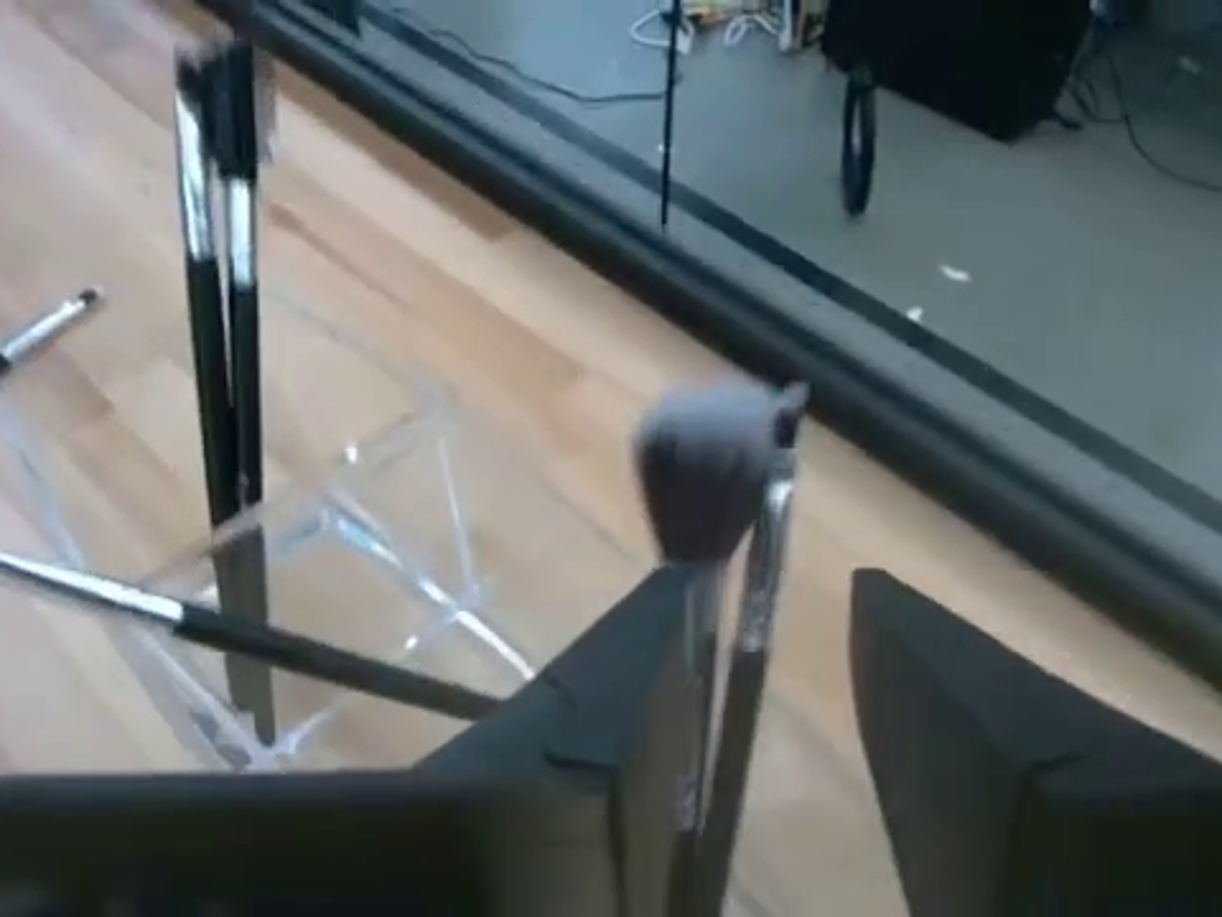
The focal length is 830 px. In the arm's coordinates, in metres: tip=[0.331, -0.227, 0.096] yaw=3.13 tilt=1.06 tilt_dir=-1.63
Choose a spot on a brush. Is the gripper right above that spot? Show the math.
Brush: at (716, 546)
Spot straight below the gripper: (704, 847)
Offset right in the image ≈ -0.008 m
Offset up in the image ≈ 0.009 m
Image right, in the arm's axes = (cos(yaw), sin(yaw)) = (cos(3.13), sin(3.13)) = (-1.000, 0.012)
Image up, in the arm's axes = (-sin(yaw), cos(yaw)) = (-0.012, -1.000)
Move = offset right * image right + offset up * image up = -0.008 * (-1.000, 0.012) + 0.009 * (-0.012, -1.000) = (0.008, -0.009) m
New position = tip + move = (0.331, -0.227) + (0.008, -0.009) = (0.339, -0.236) m
Length of the move = sqrt(0.008^2 + (-0.009)^2) = 0.012 m
Lined up (within 0.02 m)? 0.012 < 0.02, so yes
